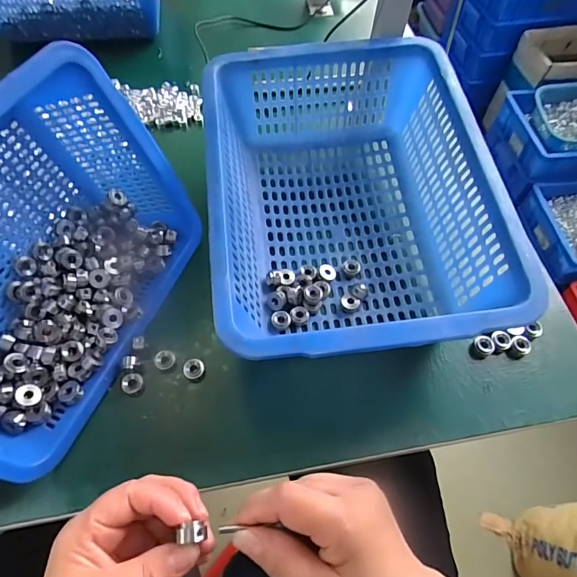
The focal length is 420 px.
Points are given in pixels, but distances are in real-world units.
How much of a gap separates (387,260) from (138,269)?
10.94 inches

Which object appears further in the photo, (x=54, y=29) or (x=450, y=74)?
(x=54, y=29)

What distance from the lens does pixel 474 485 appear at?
43.92 inches

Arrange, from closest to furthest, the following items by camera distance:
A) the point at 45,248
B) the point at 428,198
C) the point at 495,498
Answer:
1. the point at 45,248
2. the point at 428,198
3. the point at 495,498

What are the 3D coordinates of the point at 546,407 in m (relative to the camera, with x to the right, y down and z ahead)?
(0.246, 0.114, 0.400)

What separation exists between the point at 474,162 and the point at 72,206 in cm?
41.3

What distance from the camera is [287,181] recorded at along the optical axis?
1.751 feet

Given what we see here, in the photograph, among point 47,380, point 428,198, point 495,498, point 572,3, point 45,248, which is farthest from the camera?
point 572,3

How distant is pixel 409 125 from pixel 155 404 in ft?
1.432

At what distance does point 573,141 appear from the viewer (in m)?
1.337

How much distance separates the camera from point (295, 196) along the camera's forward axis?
1.725 feet

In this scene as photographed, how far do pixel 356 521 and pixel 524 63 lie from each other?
1766 mm

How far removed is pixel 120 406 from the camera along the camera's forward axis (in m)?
0.394

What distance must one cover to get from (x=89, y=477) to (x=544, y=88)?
68.85 inches

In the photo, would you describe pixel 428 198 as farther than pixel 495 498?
No

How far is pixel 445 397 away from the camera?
0.406 m

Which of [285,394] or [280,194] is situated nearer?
[285,394]

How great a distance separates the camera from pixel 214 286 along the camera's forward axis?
34.1cm

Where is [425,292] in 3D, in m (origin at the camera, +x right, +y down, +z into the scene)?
(0.150, 0.005, 0.455)

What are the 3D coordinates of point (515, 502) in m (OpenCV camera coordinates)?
(0.588, 0.555, 1.082)

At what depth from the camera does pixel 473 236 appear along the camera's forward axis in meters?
0.406

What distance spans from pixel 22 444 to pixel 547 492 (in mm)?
1200

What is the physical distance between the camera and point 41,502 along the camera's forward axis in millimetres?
358
